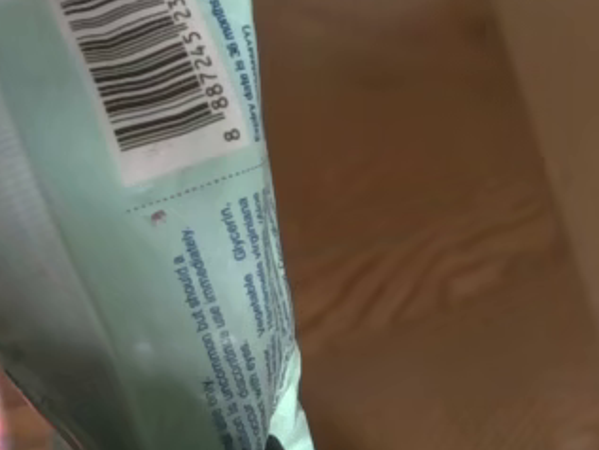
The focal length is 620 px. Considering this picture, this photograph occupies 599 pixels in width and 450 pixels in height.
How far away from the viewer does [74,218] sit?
69 millimetres

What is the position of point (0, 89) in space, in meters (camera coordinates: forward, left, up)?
(0.069, 0.036, 0.016)

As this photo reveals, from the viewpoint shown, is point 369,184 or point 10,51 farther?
point 369,184

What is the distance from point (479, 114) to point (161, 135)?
0.630 meters

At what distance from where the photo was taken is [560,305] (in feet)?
2.239

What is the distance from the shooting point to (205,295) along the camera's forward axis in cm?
7.4

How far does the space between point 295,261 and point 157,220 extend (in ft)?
1.147

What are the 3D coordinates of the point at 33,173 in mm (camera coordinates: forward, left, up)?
(68, 31, 6)

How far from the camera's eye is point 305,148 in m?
0.461

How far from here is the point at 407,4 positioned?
62.3cm

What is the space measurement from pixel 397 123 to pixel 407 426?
0.251 m

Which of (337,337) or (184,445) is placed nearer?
(184,445)

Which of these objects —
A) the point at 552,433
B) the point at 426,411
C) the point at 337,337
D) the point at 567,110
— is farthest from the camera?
the point at 567,110

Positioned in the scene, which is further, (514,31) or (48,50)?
(514,31)

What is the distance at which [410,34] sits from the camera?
2.012 ft

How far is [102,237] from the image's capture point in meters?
0.070

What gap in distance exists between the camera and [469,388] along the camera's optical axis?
0.530m

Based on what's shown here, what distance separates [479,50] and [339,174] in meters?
0.312

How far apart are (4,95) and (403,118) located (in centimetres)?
51.6

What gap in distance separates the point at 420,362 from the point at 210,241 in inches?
17.38

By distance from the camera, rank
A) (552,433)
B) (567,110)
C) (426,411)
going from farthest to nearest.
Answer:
(567,110), (552,433), (426,411)

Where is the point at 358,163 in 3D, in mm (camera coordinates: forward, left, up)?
(501, -43, 48)

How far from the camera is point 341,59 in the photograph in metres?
0.522
